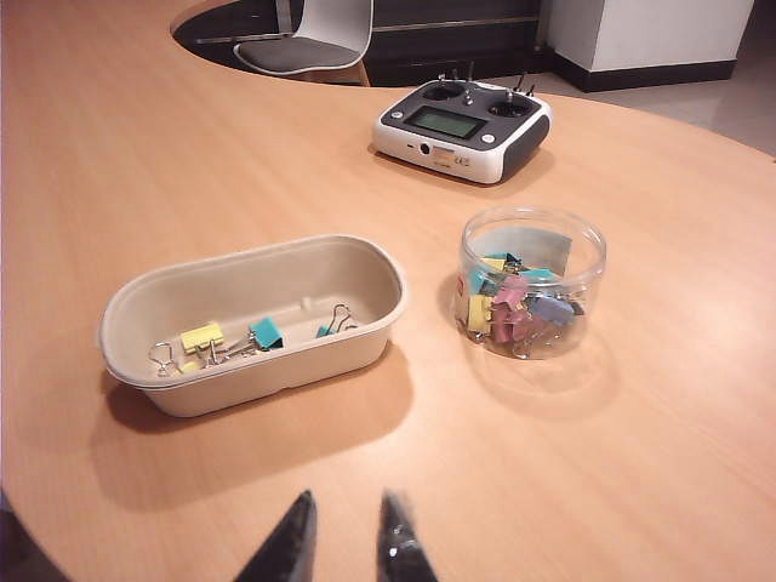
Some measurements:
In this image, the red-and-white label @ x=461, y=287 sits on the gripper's right.
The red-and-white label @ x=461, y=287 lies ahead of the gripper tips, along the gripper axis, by 271 mm.
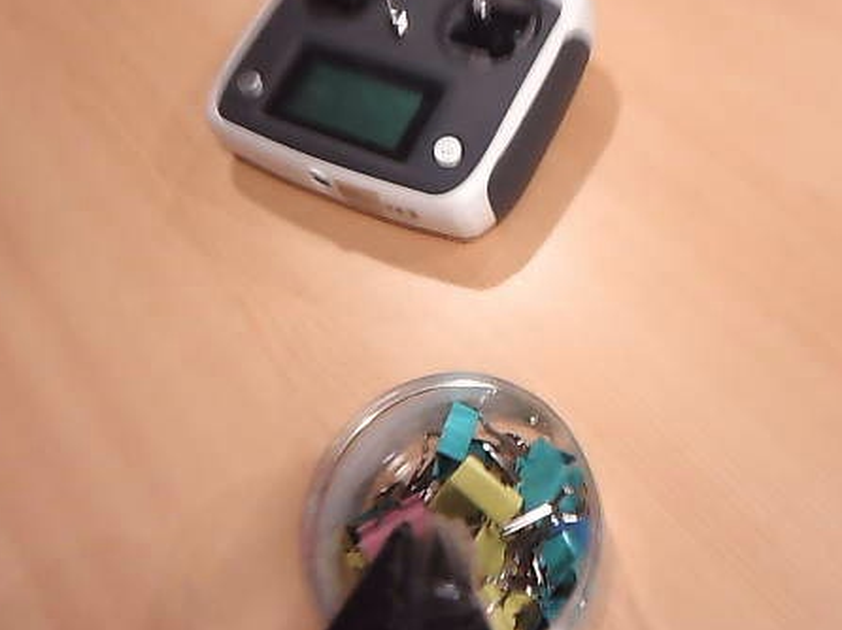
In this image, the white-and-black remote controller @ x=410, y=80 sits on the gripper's left.
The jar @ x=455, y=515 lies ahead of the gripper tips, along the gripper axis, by 142 mm.
